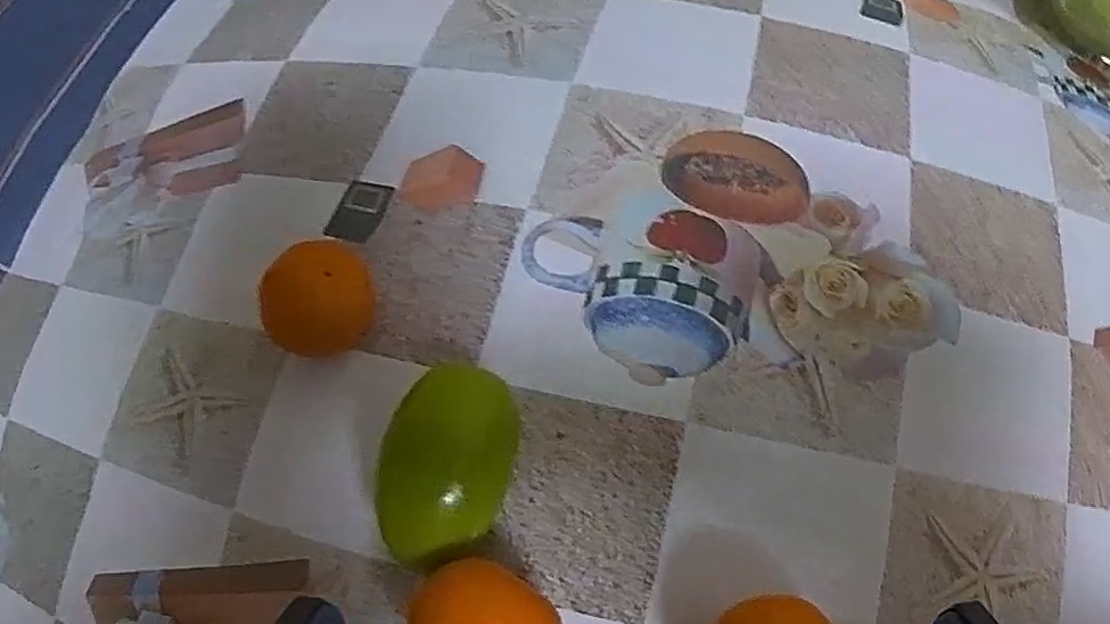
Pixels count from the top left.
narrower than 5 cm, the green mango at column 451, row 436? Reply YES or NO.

YES

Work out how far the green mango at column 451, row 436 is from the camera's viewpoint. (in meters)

0.174 m

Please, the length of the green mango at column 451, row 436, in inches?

2.1 in

